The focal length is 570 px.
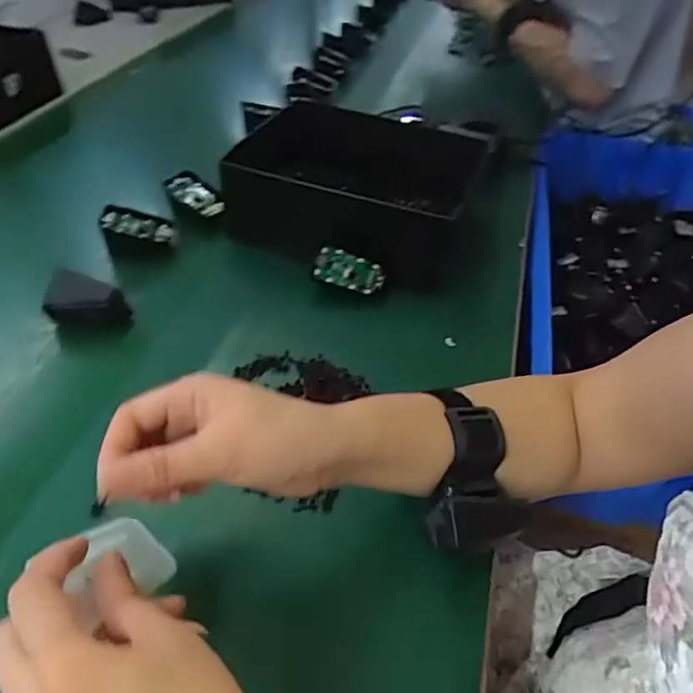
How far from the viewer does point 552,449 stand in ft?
1.206

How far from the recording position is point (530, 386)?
0.381 metres

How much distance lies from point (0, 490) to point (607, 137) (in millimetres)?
887

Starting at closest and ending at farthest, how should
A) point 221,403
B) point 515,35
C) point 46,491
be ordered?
point 221,403, point 46,491, point 515,35

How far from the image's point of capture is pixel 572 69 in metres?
0.717

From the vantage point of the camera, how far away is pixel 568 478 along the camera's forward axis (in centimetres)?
37.1

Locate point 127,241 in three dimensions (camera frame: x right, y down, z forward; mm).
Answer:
(-212, -102, 557)

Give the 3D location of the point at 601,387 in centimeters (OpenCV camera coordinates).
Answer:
(16.0, 2.6, 35.9)

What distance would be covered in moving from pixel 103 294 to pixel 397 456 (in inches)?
11.47

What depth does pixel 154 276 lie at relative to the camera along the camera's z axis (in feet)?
1.919

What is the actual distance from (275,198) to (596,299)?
17.31 inches

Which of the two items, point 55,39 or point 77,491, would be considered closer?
point 77,491

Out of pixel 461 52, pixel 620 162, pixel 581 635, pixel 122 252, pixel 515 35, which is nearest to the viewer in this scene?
pixel 581 635

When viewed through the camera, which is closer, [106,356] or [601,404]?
[601,404]

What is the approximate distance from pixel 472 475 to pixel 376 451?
71 millimetres

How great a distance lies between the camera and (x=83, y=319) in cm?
48.2

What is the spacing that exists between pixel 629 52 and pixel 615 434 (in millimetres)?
609

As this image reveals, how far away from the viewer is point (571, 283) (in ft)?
2.551

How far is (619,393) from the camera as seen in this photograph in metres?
0.354

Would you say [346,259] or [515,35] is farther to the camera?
[515,35]

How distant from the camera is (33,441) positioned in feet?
1.473

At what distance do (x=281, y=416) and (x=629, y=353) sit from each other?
22.3 cm

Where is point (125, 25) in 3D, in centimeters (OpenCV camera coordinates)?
(-36.9, -53.6, 95.8)
